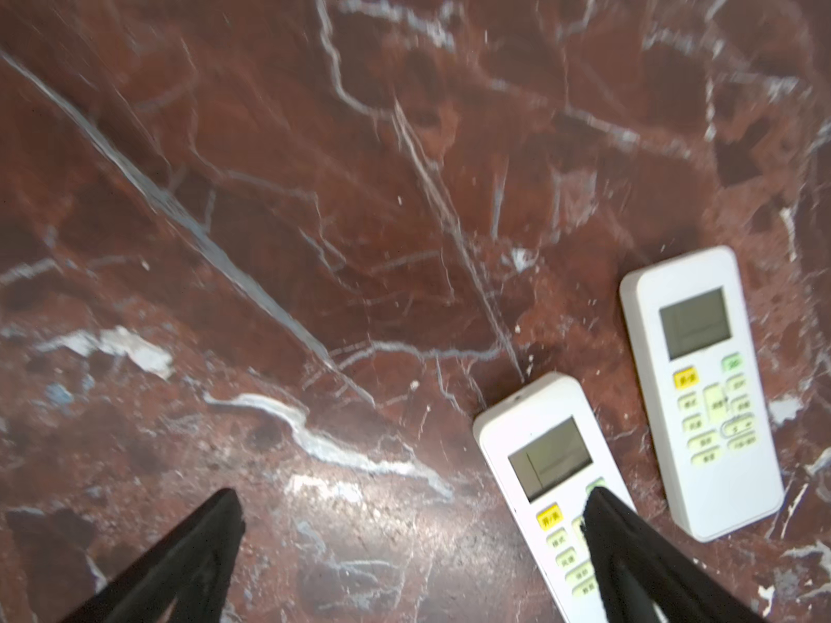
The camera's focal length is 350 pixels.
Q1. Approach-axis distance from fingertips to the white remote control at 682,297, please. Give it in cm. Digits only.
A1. 9.1

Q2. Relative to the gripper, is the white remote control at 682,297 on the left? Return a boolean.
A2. false

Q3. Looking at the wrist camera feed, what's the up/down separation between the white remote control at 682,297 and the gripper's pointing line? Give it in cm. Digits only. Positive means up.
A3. +1.7

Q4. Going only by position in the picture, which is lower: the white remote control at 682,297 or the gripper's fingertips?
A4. the gripper's fingertips

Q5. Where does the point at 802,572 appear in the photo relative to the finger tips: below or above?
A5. below

